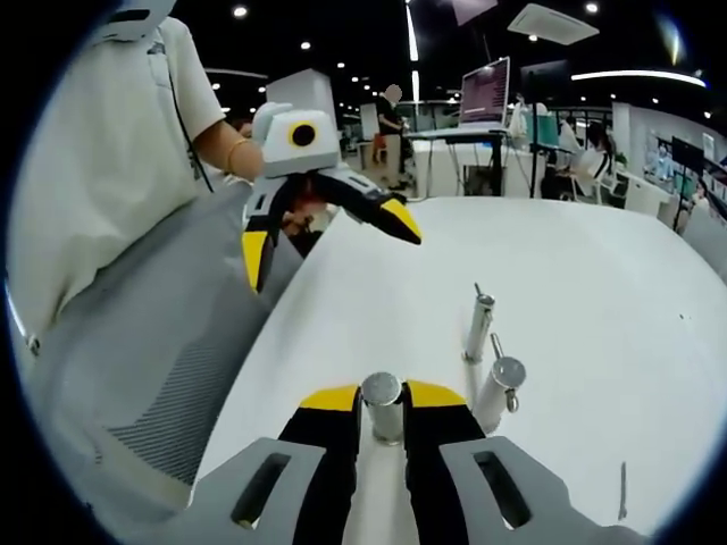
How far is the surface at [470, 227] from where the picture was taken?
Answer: About 39.7 centimetres from the camera.
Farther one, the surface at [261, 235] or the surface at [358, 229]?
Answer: The surface at [358, 229] is the more distant one.
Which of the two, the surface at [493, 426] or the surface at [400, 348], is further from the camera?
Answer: The surface at [400, 348] is more distant.
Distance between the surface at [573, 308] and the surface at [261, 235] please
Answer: Close to 32.2 centimetres.
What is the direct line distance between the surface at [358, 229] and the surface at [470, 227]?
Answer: It comes to 20.5 centimetres.
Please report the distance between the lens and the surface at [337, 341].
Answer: It's 21.9 centimetres away.
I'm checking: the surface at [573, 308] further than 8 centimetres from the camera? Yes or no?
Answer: Yes
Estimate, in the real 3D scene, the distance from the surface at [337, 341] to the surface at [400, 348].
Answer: Just about 5.9 centimetres.
